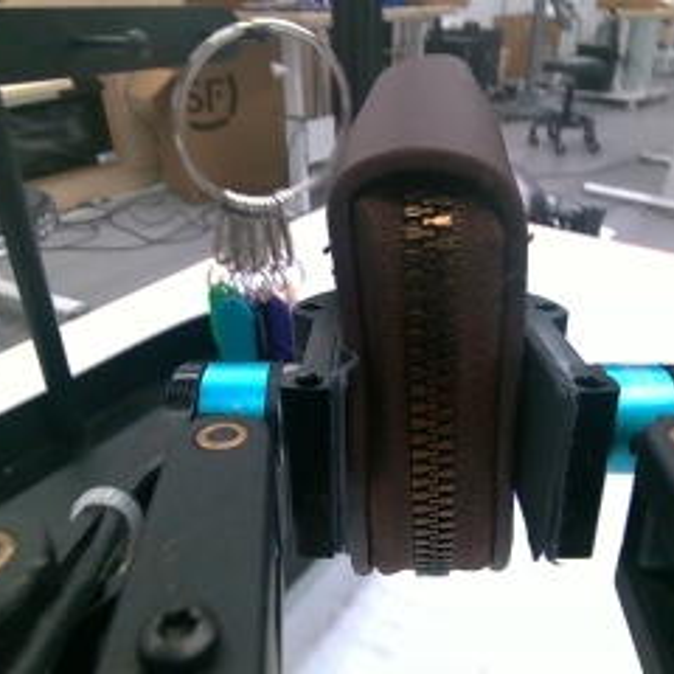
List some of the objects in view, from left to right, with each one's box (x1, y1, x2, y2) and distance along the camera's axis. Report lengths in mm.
cardboard box: [126, 39, 286, 202]; 2465 mm
black round stool: [528, 56, 607, 154]; 3477 mm

